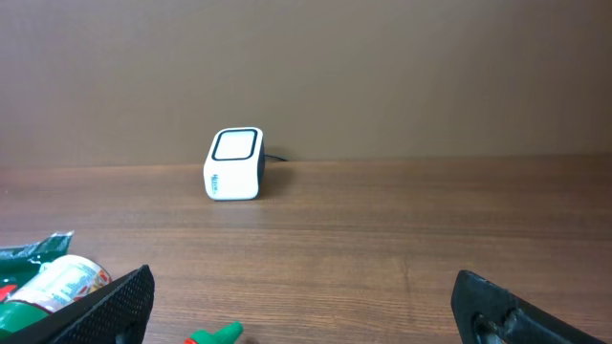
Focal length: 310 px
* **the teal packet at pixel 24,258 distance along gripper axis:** 22 centimetres
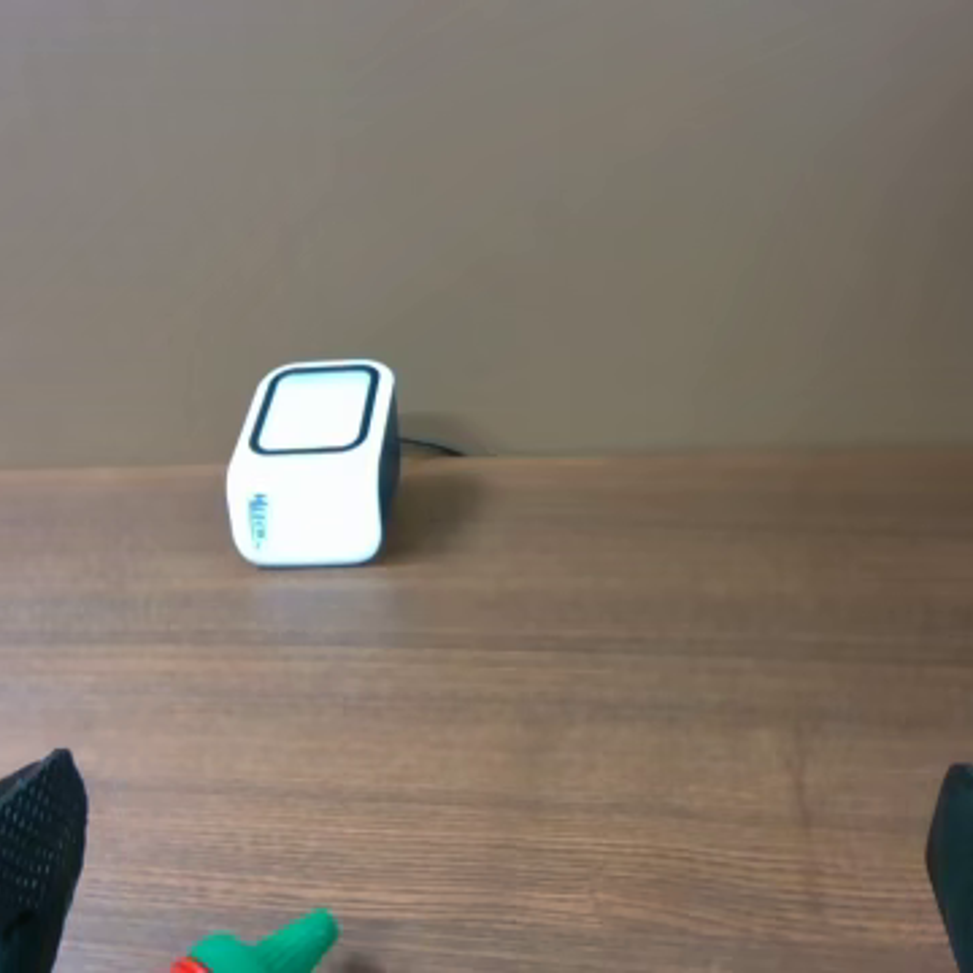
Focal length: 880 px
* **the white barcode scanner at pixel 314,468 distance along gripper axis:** 38 centimetres
